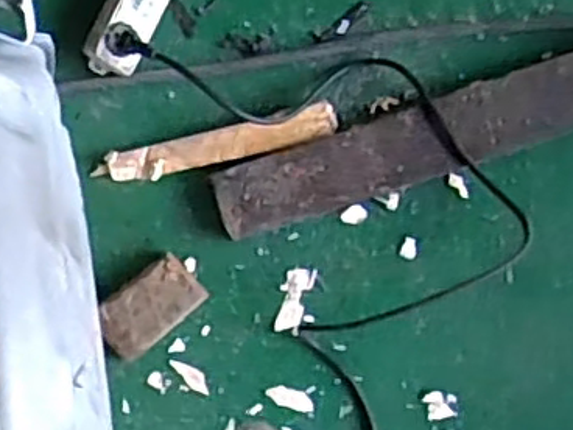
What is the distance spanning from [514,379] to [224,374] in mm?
304

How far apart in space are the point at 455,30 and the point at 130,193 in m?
0.39

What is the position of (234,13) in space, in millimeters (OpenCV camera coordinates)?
(-58, -219, 1012)

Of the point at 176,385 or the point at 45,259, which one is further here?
the point at 176,385

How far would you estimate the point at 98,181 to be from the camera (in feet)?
3.19

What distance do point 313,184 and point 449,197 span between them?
0.14 meters

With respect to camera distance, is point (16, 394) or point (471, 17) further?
point (471, 17)

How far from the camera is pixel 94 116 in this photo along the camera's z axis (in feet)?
3.21

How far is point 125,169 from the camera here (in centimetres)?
97.2

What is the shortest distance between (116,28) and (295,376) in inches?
16.01

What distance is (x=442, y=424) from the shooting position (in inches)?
37.22

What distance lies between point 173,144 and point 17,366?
0.41 metres

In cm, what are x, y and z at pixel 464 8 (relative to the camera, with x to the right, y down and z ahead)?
(19.0, -22.0, 101.1)

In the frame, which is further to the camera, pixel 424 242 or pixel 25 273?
pixel 424 242

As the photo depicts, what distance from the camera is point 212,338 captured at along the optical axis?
0.96 meters

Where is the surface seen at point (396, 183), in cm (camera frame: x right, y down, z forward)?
(11.4, -3.3, 96.3)

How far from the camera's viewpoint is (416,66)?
3.261 feet

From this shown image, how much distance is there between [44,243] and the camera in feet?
2.12

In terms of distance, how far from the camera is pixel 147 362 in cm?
95.3

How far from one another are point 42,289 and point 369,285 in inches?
16.54

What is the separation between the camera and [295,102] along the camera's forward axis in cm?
98.1
